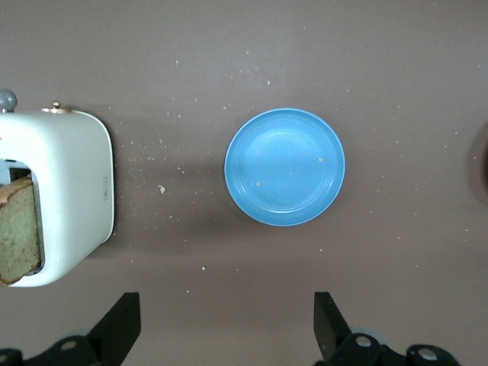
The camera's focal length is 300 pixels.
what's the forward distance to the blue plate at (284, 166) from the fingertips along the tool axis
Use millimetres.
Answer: Approx. 347 mm
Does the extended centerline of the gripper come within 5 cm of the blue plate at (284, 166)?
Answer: No
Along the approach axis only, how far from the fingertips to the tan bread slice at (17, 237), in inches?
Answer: Approx. 6.6 in
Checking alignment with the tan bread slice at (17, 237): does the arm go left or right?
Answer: Left
